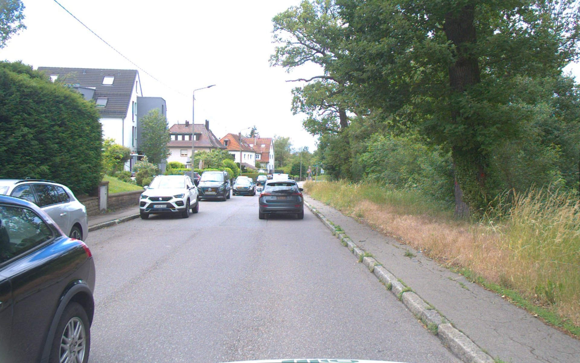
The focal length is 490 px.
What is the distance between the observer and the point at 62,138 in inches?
600

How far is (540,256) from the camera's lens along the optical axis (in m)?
7.65

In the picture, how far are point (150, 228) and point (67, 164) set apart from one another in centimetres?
329

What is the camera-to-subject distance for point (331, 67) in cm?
1519

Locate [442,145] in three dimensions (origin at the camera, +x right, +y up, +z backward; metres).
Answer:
(4.34, 0.94, -14.32)

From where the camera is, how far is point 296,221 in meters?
18.3

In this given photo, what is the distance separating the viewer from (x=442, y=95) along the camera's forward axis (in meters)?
14.1

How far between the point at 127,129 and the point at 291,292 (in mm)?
53276

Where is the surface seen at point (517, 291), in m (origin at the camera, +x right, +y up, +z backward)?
(2.99, -1.45, -6.56)

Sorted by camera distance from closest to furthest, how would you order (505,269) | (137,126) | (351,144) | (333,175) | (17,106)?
(505,269), (17,106), (351,144), (333,175), (137,126)

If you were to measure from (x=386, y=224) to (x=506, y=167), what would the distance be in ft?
20.7

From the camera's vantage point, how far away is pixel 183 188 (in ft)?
68.1

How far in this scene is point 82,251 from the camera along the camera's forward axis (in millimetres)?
3733

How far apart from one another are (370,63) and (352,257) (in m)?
5.87

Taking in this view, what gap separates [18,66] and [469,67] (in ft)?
48.7

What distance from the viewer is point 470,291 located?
6.59 m

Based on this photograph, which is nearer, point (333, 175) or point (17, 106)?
point (17, 106)

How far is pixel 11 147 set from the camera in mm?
12544

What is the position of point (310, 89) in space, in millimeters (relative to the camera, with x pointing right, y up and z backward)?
(1464, 8121, -46665)

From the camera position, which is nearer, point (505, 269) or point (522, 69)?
point (505, 269)

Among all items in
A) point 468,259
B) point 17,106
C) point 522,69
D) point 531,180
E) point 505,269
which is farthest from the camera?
point 531,180

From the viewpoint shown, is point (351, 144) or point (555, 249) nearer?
point (555, 249)

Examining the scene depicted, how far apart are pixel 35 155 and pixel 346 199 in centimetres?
1398
